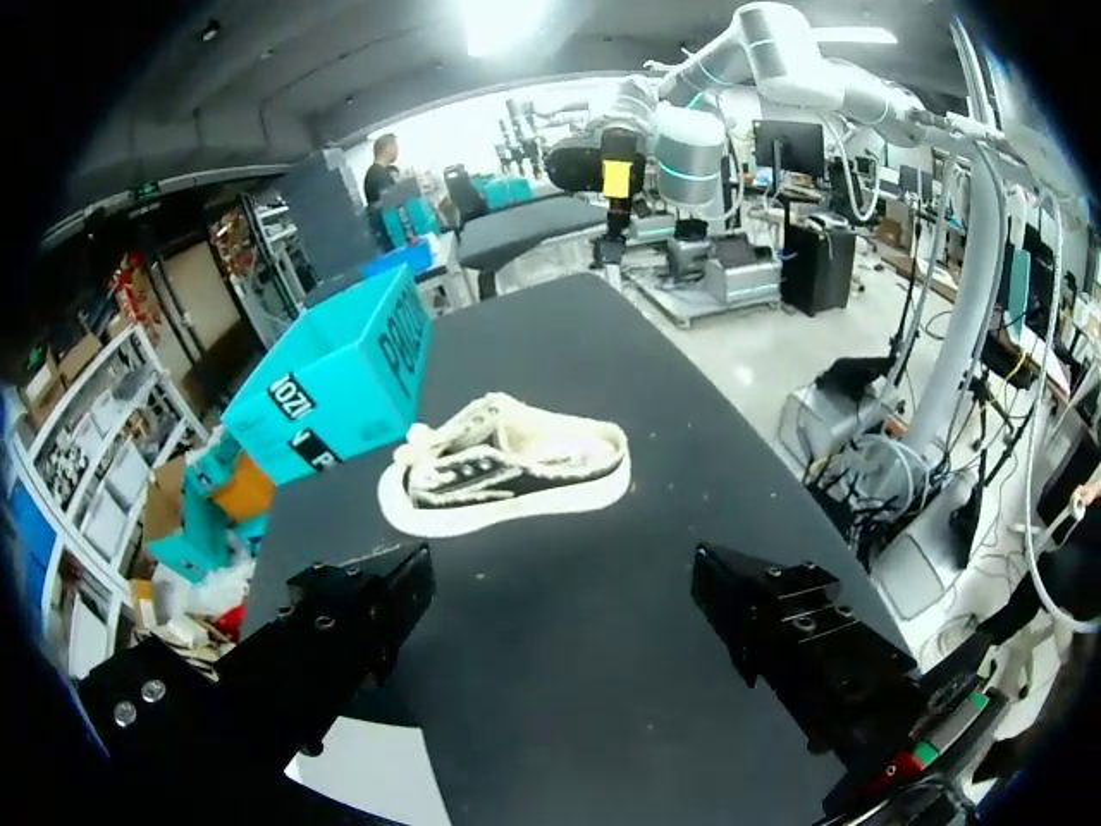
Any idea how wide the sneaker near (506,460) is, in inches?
Approximately 4.8 in.
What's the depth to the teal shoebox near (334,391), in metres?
Approximately 0.401 m.
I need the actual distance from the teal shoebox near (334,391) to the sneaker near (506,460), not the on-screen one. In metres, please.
Approximately 0.283 m.
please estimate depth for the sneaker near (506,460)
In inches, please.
Approximately 11.1 in.
